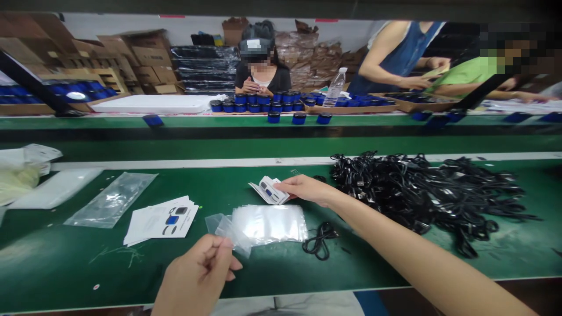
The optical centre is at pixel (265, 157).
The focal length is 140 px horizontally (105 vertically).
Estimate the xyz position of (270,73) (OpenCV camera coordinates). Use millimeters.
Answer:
(32, -688, 849)

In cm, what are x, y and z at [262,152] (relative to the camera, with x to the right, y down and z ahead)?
(-2.7, -7.5, 140.0)

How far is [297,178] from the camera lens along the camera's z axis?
0.27 metres

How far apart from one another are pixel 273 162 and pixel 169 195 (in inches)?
11.01

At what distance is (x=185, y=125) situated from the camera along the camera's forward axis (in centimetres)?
68.6

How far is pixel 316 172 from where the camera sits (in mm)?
377

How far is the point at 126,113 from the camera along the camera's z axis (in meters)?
0.69

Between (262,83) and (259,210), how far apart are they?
3.296 ft

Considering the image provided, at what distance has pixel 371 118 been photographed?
2.317 ft

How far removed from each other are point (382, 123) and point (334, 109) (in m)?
0.27

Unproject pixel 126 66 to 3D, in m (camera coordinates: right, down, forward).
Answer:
(-2.249, -1.963, 2.217)

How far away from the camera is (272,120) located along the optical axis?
0.66 m

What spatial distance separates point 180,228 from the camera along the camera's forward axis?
252mm

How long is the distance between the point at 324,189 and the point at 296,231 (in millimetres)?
117

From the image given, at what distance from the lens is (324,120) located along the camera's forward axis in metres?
0.65

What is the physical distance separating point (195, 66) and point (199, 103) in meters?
2.12

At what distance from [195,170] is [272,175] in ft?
0.69

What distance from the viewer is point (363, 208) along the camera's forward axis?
0.20 metres
